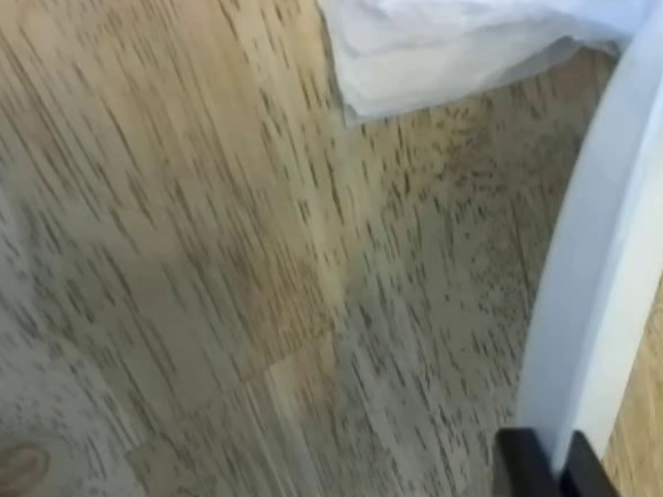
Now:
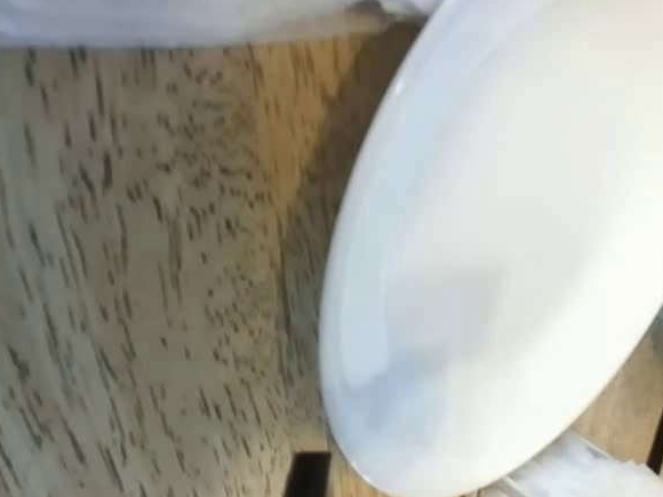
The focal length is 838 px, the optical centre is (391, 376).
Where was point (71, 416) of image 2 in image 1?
[395, 352]
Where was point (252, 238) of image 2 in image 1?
[496, 218]
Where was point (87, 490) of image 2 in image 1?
[407, 407]
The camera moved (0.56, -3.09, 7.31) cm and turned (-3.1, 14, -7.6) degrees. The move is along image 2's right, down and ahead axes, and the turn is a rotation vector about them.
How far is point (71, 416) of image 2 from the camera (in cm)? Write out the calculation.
Match in image 1: (395, 352)
Lens distortion: small
With the camera's turn undone = (395, 352) rotated by (3.1, -14, 7.6) degrees = (193, 292)
Shift in y = 292 - 416 = -124 px
Pixels from centre = 292 - 376 = -84 px
Depth = (focal length * move down - pixels from centre * move ahead) / shift = (838 * (-3.09) - (-84) * 7.31) / (-124) = (-2589.42 - (-614.04)) / (-124) = -1975.38 / (-124) = 15.9 cm
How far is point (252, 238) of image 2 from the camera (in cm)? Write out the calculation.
Match in image 1: (496, 218)
Lens distortion: small
With the camera's turn undone = (496, 218) rotated by (3.1, -14, 7.6) degrees = (314, 173)
Shift in y = 173 - 238 = -65 px
Pixels from centre = 173 - 376 = -203 px
Depth = (focal length * move down - pixels from centre * move ahead) / shift = (838 * (-3.09) - (-203) * 7.31) / (-65) = (-2589.42 - (-1483.93)) / (-65) = -1105.49 / (-65) = 17.0 cm
